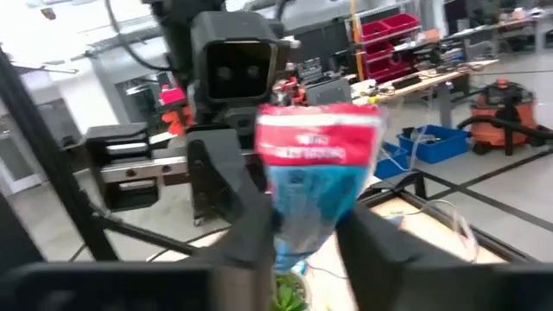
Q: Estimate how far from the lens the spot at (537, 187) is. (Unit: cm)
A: The depth is 191.4 cm.
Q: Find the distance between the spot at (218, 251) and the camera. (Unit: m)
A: It's about 0.061 m away.
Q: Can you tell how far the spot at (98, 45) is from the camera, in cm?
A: 440.3 cm, roughly.
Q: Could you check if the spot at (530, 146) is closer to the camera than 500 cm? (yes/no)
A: yes
